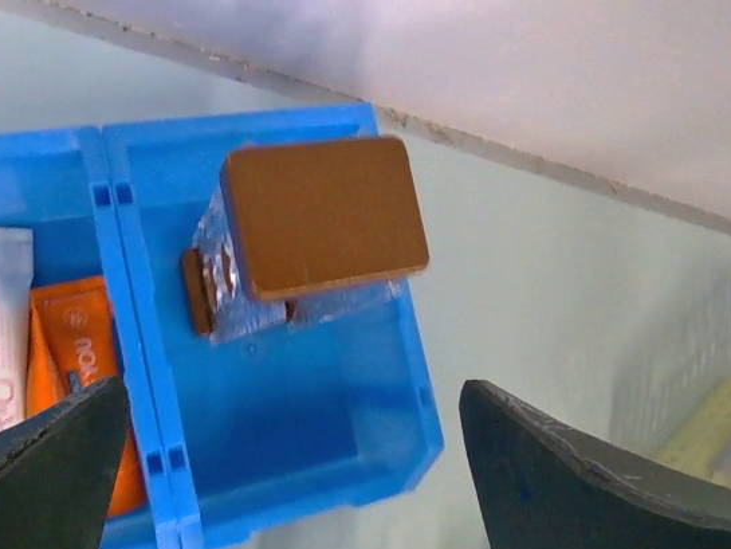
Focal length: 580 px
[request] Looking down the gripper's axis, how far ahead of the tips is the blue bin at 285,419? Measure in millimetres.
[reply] 134 millimetres.
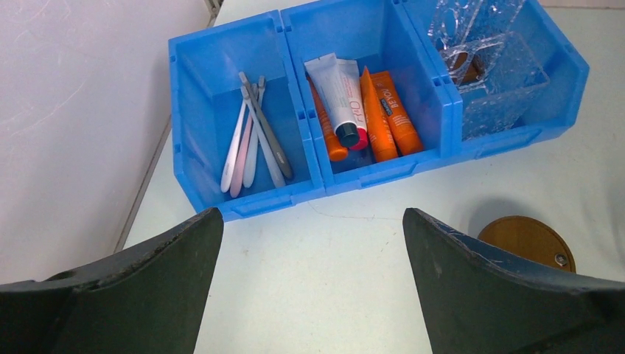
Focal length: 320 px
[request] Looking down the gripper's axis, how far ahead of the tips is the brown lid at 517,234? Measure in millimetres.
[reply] 99 millimetres.
